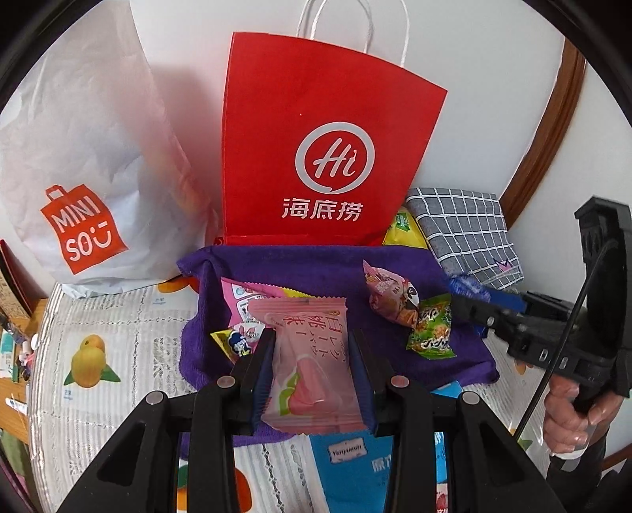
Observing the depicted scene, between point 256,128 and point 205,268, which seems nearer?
point 256,128

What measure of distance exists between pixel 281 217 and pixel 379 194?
12.0 centimetres

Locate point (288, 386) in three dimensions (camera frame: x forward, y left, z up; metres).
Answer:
(0.087, 0.009, -0.044)

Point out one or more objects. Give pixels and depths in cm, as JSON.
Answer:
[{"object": "pink packet", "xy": [308, 355], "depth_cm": 9.6}]

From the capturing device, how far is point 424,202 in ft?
1.238

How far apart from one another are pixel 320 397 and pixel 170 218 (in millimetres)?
217

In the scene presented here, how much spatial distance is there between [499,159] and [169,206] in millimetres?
642

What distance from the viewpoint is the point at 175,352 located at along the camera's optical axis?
209 mm

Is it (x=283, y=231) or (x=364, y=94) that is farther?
(x=283, y=231)

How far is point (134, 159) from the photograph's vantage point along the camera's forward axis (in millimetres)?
138

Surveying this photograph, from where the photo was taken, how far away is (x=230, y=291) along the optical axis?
19.8cm

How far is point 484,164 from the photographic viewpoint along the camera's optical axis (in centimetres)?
40.3

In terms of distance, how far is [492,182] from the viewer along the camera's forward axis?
1.479 ft

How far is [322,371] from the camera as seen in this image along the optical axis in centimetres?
9.2

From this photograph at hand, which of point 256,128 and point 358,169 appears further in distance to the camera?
point 358,169

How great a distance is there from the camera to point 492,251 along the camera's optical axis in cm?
42.2

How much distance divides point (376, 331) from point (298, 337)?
19.5cm

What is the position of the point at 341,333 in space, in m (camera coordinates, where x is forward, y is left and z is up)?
(0.107, -0.013, -0.027)
